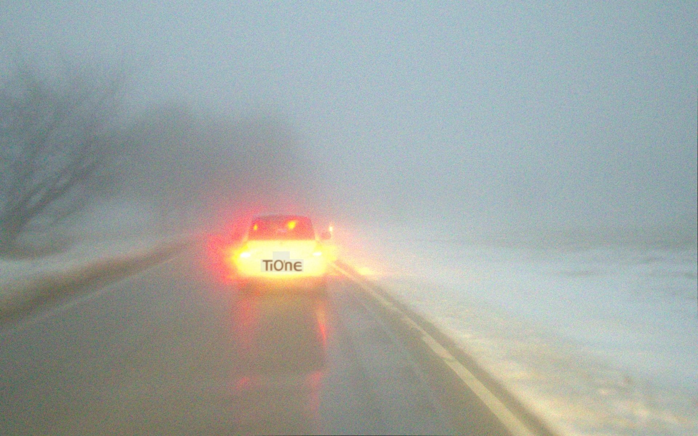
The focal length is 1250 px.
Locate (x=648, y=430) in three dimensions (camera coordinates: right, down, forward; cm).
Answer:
(204, 146, 843)

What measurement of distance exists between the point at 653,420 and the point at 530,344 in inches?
190

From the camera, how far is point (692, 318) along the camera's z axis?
19.2 m

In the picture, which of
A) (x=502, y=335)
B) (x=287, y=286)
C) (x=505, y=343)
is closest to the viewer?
(x=505, y=343)

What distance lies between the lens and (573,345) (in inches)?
553

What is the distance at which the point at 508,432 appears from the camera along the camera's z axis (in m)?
8.30

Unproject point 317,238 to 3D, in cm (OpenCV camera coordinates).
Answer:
(-48, 42, 2084)

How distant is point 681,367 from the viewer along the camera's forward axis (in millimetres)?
12901

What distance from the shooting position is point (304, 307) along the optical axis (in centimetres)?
2093

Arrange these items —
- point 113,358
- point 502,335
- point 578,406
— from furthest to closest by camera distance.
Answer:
1. point 502,335
2. point 113,358
3. point 578,406

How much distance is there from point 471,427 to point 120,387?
134 inches

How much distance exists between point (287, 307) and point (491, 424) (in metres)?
12.5

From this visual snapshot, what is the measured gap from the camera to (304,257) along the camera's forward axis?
822 inches

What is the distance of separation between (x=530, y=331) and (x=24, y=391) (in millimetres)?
7312

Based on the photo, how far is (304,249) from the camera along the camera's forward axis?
823 inches

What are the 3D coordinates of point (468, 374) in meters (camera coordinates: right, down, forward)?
(1.08, 1.42, 11.06)

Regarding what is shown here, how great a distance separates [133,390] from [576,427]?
3816 millimetres

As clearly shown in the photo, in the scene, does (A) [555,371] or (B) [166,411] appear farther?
(A) [555,371]

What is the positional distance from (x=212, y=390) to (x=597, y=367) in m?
4.12

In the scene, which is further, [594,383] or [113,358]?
[113,358]

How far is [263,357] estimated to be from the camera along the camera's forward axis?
12.4 meters

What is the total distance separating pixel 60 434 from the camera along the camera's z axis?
8.26 metres

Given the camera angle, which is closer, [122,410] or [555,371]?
[122,410]
